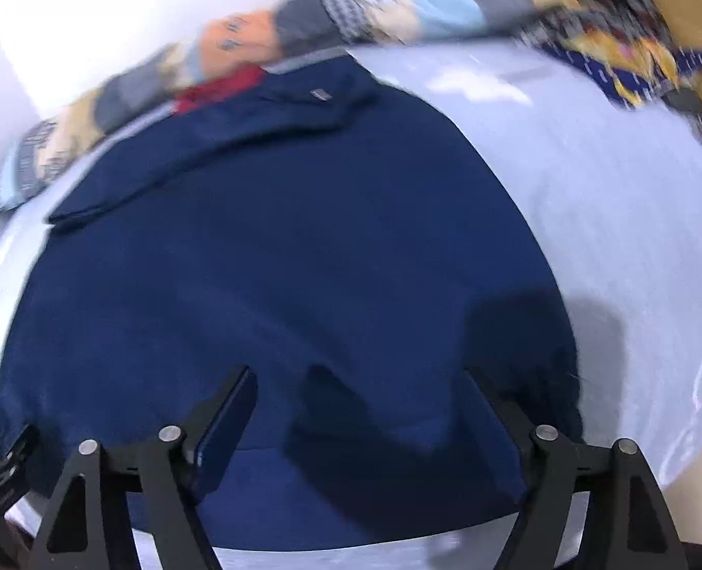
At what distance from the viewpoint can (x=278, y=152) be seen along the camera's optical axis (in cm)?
27.2

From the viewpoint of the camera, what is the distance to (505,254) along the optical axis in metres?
0.167

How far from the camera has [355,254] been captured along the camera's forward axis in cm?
19.1

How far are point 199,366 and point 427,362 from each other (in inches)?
5.10

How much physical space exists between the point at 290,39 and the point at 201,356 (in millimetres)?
600

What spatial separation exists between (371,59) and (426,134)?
32.7cm

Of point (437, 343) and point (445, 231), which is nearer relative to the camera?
point (437, 343)

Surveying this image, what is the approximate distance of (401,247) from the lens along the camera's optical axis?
18.7cm

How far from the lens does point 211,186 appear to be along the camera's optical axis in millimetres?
256

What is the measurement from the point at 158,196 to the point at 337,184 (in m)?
0.190

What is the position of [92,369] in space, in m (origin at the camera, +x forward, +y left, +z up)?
(0.184, 0.208, -0.068)

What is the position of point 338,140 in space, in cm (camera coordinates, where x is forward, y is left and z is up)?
(26.8, 1.2, 13.2)

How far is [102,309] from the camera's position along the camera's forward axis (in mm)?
208

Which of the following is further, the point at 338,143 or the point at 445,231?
the point at 338,143

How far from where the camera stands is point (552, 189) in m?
0.224

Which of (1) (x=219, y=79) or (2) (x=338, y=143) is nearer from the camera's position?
(2) (x=338, y=143)

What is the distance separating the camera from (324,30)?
1.503ft

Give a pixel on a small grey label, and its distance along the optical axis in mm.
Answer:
(320, 94), 316 mm
